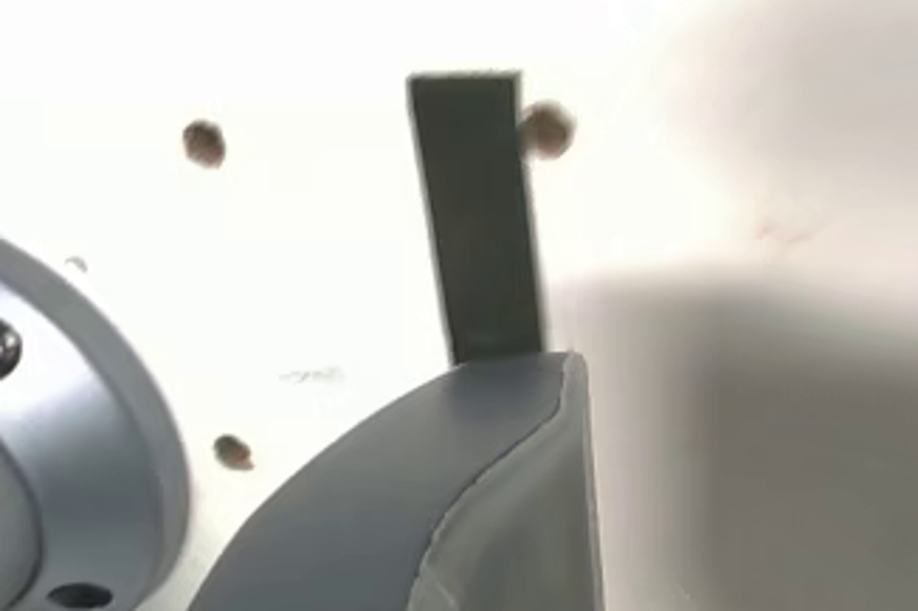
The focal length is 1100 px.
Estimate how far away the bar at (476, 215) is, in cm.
20.9
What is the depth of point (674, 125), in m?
0.180
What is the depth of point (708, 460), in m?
0.212
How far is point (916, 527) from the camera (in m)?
0.210
